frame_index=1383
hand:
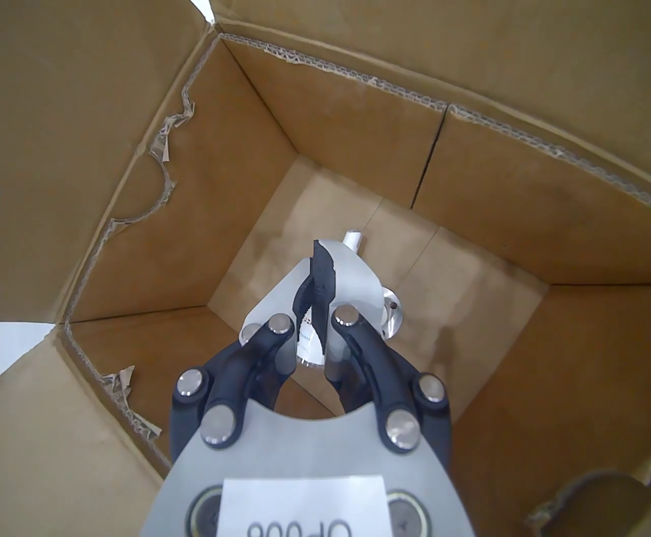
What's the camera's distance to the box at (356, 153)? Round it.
0.19 m
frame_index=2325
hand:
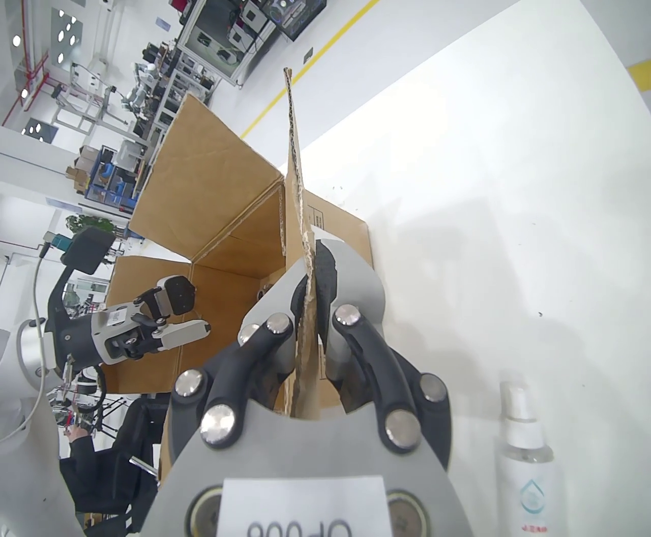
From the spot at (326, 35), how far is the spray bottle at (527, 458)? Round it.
2.65 m
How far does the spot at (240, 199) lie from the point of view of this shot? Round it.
0.32 m
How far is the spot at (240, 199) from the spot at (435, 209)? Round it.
0.25 m
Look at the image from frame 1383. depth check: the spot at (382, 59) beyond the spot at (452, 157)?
nope
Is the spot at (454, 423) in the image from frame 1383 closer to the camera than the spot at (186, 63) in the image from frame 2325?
yep
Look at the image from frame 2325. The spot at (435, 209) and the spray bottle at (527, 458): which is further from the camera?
the spot at (435, 209)
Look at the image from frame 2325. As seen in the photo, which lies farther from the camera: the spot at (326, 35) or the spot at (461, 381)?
the spot at (326, 35)
